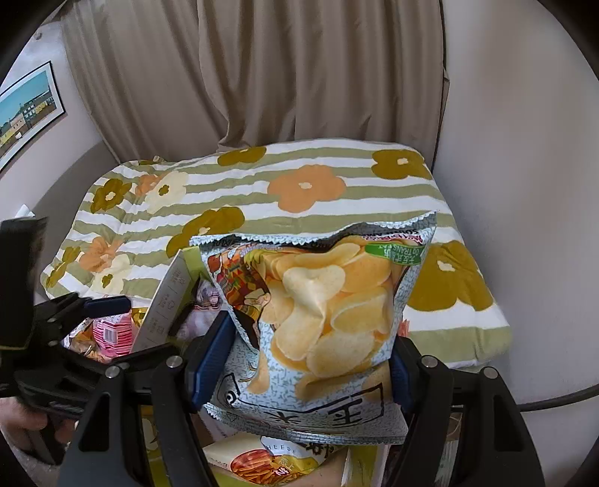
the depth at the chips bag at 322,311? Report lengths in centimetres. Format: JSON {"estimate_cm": 7.0}
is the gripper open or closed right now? partly open, gripping something
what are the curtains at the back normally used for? they're for blocking light and giving privacy at a window.
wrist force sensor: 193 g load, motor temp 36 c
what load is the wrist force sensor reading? 193 g
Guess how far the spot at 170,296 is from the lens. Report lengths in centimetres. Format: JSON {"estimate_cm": 22.1}
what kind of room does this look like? a bedroom
